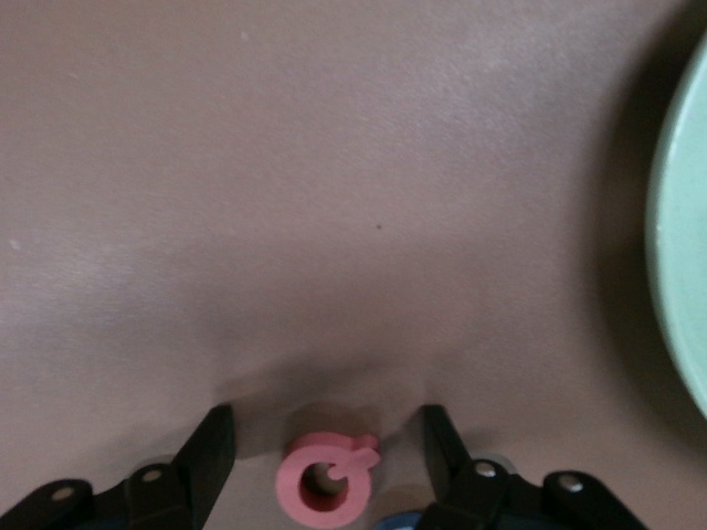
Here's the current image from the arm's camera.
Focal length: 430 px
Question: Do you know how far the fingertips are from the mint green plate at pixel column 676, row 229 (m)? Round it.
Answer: Looks like 0.13 meters.

